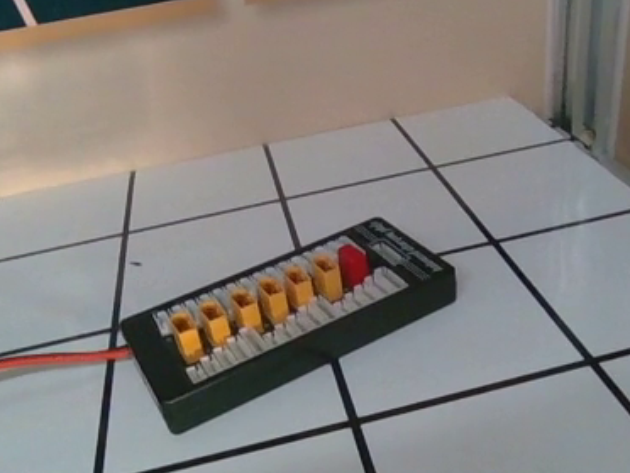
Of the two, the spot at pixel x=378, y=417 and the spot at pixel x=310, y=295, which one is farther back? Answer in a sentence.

The spot at pixel x=310, y=295 is deeper.

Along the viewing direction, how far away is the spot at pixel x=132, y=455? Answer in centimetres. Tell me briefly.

26.0 cm.

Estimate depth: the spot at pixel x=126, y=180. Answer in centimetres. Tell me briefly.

49.5 cm or so.

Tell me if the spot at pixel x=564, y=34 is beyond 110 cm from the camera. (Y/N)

N

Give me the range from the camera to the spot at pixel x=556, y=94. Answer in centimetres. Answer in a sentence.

I'd say 52.9 cm.

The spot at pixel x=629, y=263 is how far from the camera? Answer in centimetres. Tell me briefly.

32.1 cm or so.

